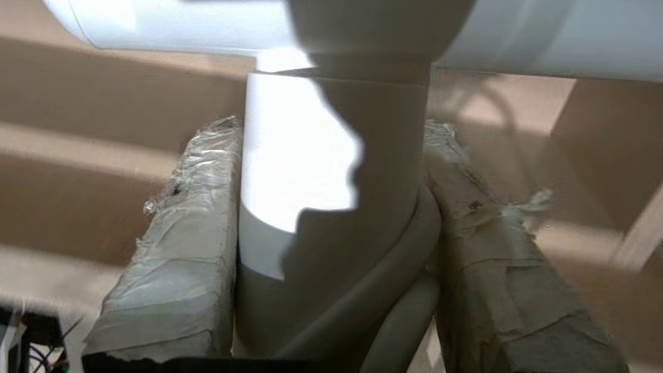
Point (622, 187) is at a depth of 291 millimetres.
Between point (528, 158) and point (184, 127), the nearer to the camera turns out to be point (184, 127).
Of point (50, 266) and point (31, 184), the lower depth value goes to point (50, 266).
